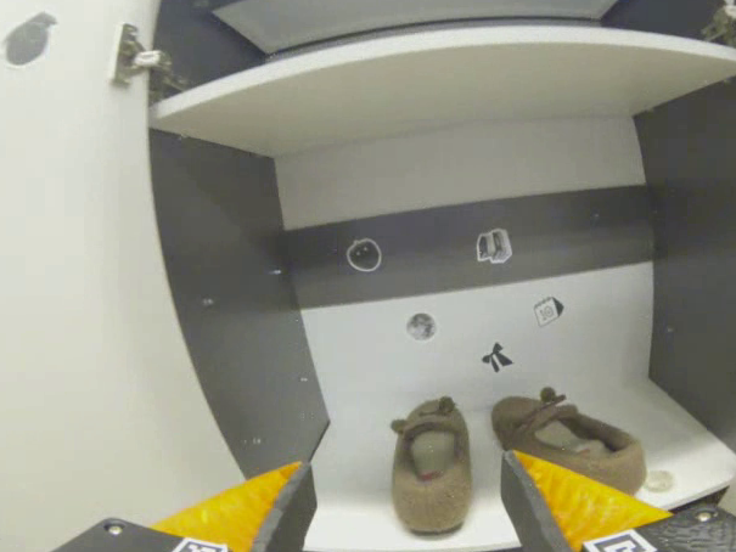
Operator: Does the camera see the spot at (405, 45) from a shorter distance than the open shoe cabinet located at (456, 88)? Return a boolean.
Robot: True
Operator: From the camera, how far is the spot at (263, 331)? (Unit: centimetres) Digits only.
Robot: 42
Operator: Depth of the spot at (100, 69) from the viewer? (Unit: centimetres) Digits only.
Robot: 17
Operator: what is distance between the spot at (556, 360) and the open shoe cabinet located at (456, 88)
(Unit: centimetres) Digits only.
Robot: 43
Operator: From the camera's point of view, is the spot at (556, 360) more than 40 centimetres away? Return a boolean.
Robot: True
